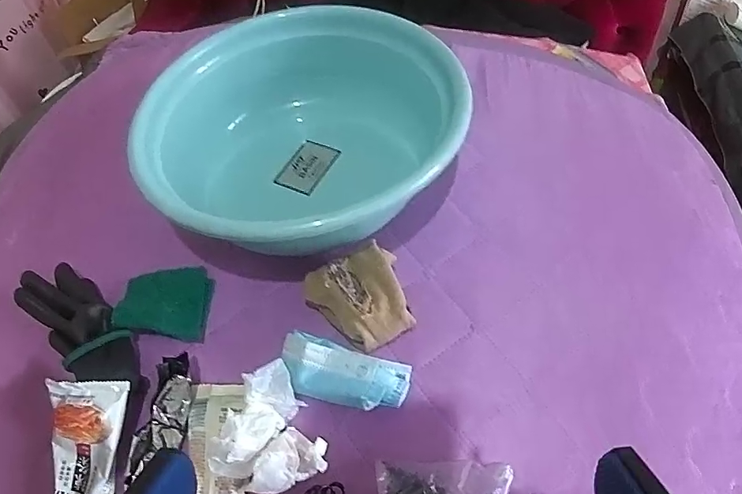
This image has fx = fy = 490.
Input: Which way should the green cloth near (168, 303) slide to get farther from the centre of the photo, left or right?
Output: left
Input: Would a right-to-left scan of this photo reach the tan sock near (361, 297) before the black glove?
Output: yes
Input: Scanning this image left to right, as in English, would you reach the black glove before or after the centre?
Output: before
